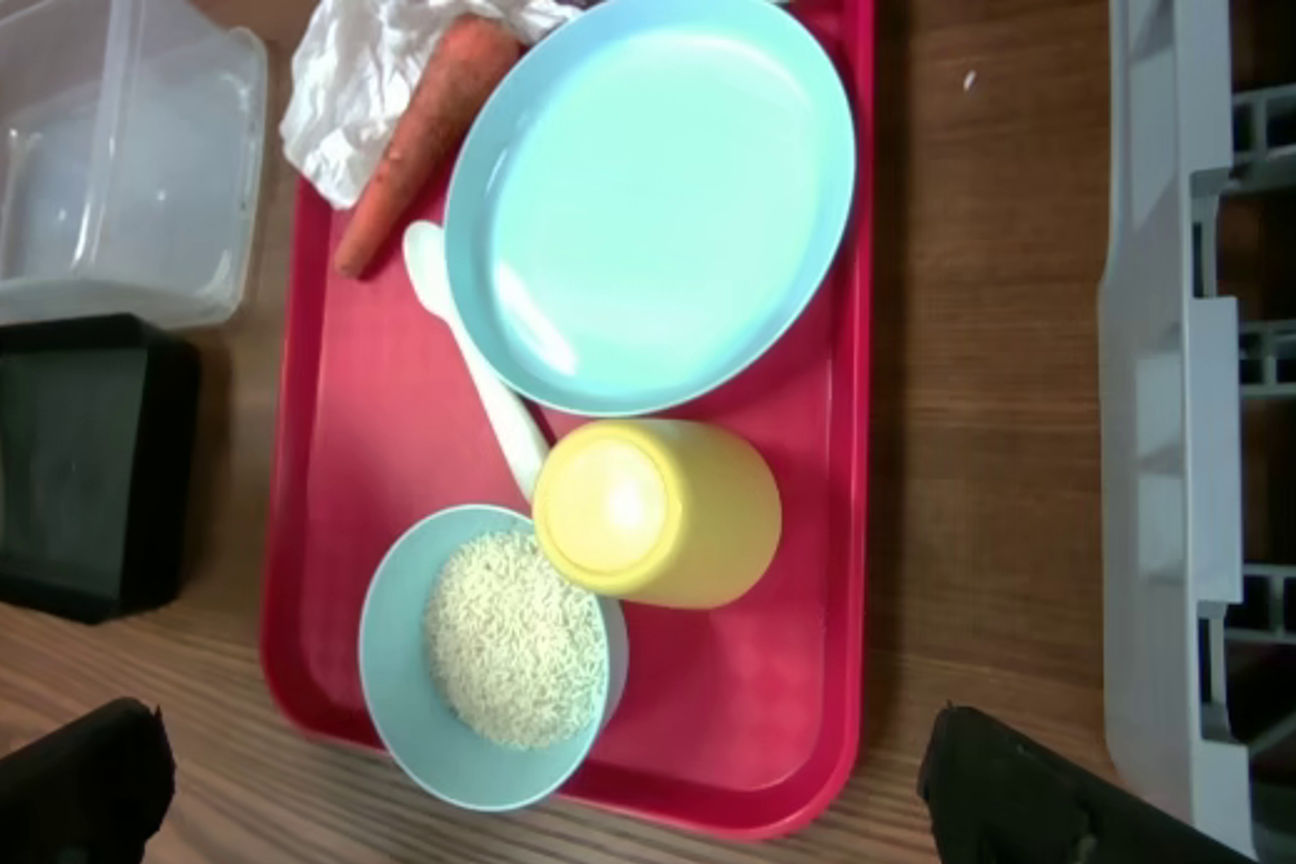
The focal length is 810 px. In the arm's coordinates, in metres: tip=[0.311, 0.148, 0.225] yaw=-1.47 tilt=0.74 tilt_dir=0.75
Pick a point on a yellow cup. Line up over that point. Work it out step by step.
Yellow cup: pixel (657, 510)
Going straight down, the gripper lands at: (841, 624)
Gap right in the image: about -0.041 m
Gap up in the image: about 0.037 m
Image right, in the arm's axes = (cos(yaw), sin(yaw)) = (cos(-1.47), sin(-1.47)) = (0.101, -0.995)
Image up, in the arm's axes = (-sin(yaw), cos(yaw)) = (0.995, 0.101)
Move = gap right * image right + gap up * image up = -0.041 * (0.101, -0.995) + 0.037 * (0.995, 0.101) = (0.033, 0.045) m
Target = tip + move = (0.311, 0.148) + (0.033, 0.045) = (0.344, 0.193) m
Distance to move = sqrt(0.033^2 + 0.045^2) = 0.056 m
Lined up to begin with (within 0.02 m)? 0.056 >= 0.02, so no
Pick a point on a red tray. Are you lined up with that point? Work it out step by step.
Red tray: pixel (725, 750)
Going straight down, the gripper lands at: (841, 624)
Gap right in the image: about -0.047 m
Gap up in the image: about -0.050 m
Image right, in the arm's axes = (cos(yaw), sin(yaw)) = (cos(-1.47), sin(-1.47)) = (0.101, -0.995)
Image up, in the arm's axes = (-sin(yaw), cos(yaw)) = (0.995, 0.101)
Move = gap right * image right + gap up * image up = -0.047 * (0.101, -0.995) + (-0.050) * (0.995, 0.101) = (-0.054, 0.042) m
Target = tip + move = (0.311, 0.148) + (-0.054, 0.042) = (0.257, 0.190) m
Distance to move = sqrt((-0.054)^2 + 0.042^2) = 0.068 m
Lined up (within 0.02 m)? 0.068 >= 0.02, so no
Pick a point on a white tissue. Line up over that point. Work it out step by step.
White tissue: pixel (368, 41)
Going straight down, the gripper lands at: (841, 624)
Gap right in the image: about -0.217 m
Gap up in the image: about 0.287 m
Image right, in the arm's axes = (cos(yaw), sin(yaw)) = (cos(-1.47), sin(-1.47)) = (0.101, -0.995)
Image up, in the arm's axes = (-sin(yaw), cos(yaw)) = (0.995, 0.101)
Move = gap right * image right + gap up * image up = -0.217 * (0.101, -0.995) + 0.287 * (0.995, 0.101) = (0.264, 0.245) m
Target = tip + move = (0.311, 0.148) + (0.264, 0.245) = (0.575, 0.393) m
Distance to move = sqrt(0.264^2 + 0.245^2) = 0.360 m
Lined up to begin with (within 0.02 m)? 0.360 >= 0.02, so no
